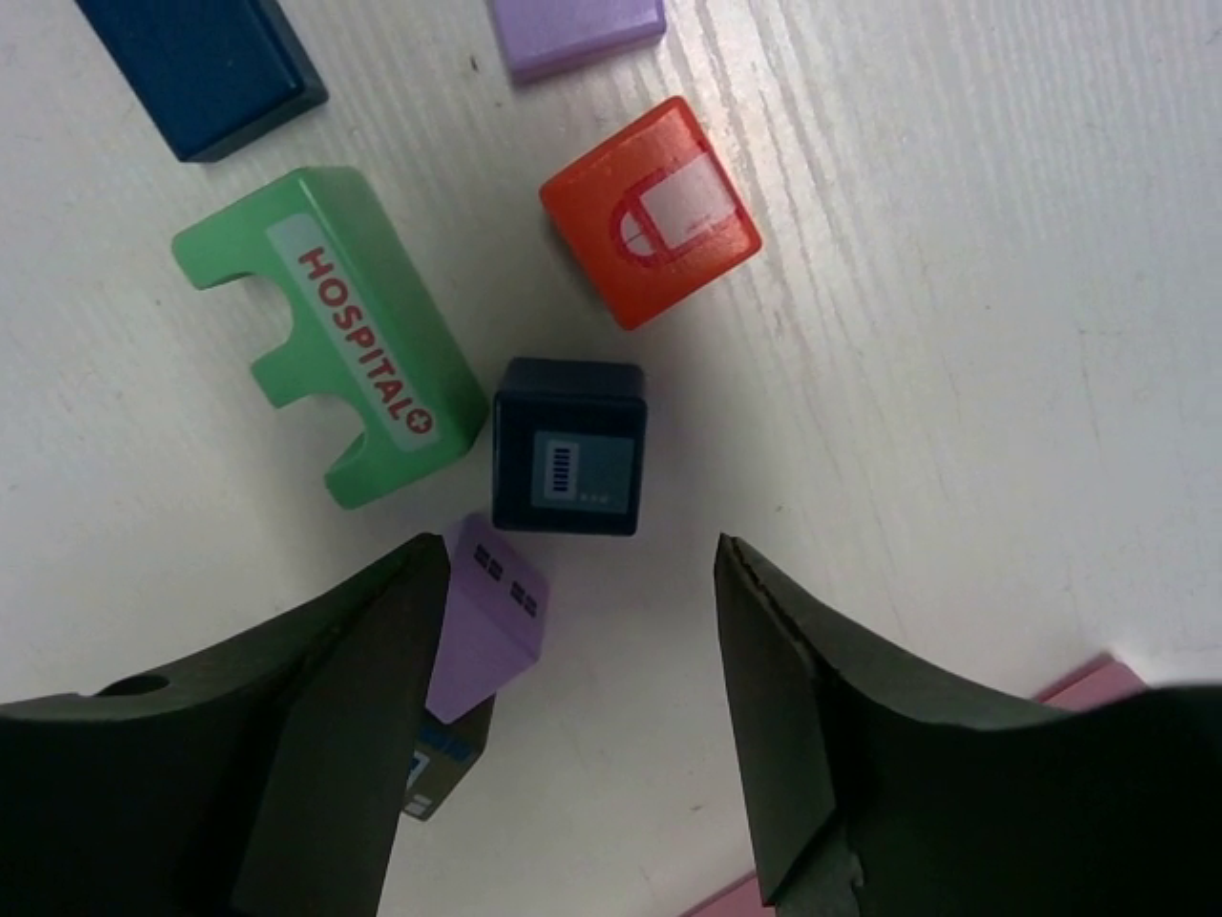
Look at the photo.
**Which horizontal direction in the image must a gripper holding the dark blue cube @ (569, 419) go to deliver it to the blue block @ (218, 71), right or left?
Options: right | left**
left

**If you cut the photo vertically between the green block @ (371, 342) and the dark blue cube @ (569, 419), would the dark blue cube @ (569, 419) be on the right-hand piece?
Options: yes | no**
yes

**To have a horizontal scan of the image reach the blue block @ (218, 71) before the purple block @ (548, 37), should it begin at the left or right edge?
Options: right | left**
left

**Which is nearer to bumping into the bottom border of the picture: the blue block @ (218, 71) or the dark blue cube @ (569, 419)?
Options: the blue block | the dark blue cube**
the dark blue cube

